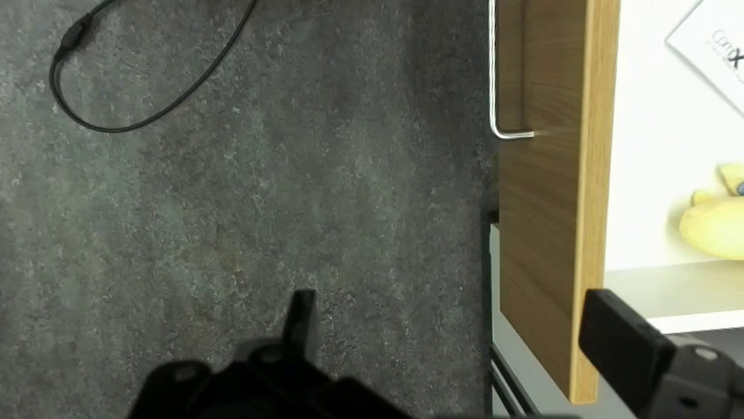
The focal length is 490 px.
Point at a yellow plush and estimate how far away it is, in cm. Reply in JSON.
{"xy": [729, 224], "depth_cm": 37.7}
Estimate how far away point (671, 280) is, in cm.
38.8
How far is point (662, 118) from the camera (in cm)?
39.5
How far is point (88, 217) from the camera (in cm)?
113.9
